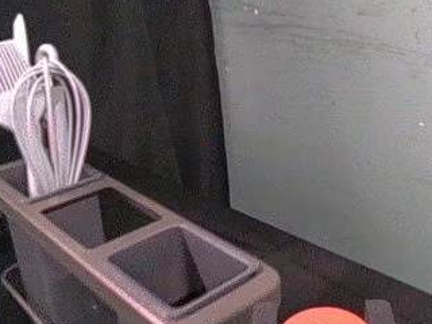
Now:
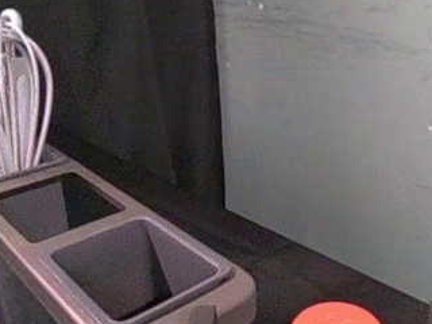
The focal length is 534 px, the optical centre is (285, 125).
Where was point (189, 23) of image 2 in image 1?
[188, 30]
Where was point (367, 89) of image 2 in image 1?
[361, 88]
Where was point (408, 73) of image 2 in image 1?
[398, 72]
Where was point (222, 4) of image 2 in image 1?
[218, 11]
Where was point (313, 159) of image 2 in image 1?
[312, 156]
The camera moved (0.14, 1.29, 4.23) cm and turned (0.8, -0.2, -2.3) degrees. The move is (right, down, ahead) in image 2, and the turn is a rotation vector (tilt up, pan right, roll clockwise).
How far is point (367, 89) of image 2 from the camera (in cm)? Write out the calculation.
Same point in image 1: (361, 88)
Lens distortion: small
Without the rotation = (361, 88) rotated by (-0.8, 0.2, 2.3) degrees = (364, 99)
Parallax in y = 99 - 89 = 10 px
Pixels from centre = 99 - 125 = -26 px
Depth = (focal length * move down - pixels from centre * move ahead) / parallax = (534 * 1.29 - (-26) * 4.23) / 10 = (688.86 - (-109.98)) / 10 = 798.84 / 10 = 79.9 cm
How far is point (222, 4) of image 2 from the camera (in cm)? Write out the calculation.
Same point in image 1: (218, 11)
Lens distortion: small
Without the rotation = (218, 11) rotated by (-0.8, 0.2, 2.3) degrees = (225, 16)
Parallax in y = 16 - 4 = 12 px
Pixels from centre = 16 - 125 = -109 px
Depth = (focal length * move down - pixels from centre * move ahead) / parallax = (534 * 1.29 - (-109) * 4.23) / 12 = (688.86 - (-461.07)) / 12 = 1149.93 / 12 = 95.8 cm
